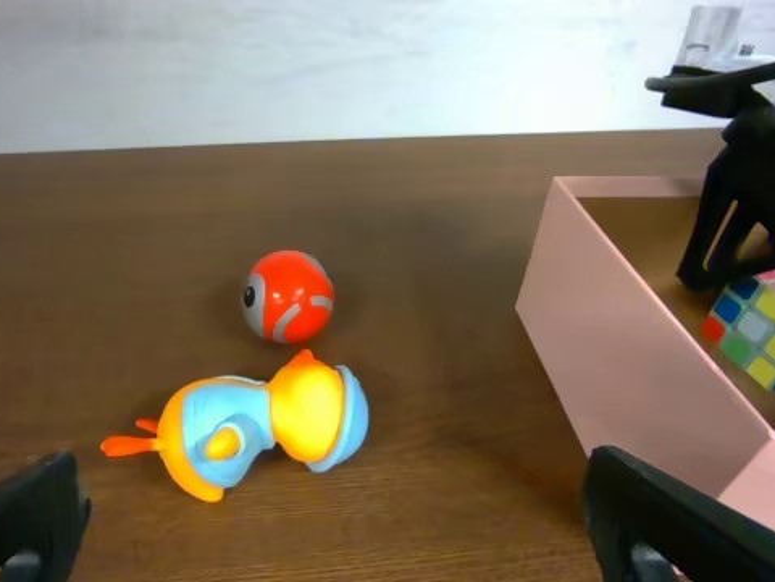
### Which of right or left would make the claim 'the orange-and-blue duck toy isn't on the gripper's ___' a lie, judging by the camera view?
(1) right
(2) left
(2)

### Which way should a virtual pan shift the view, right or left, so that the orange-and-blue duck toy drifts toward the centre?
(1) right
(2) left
(2)

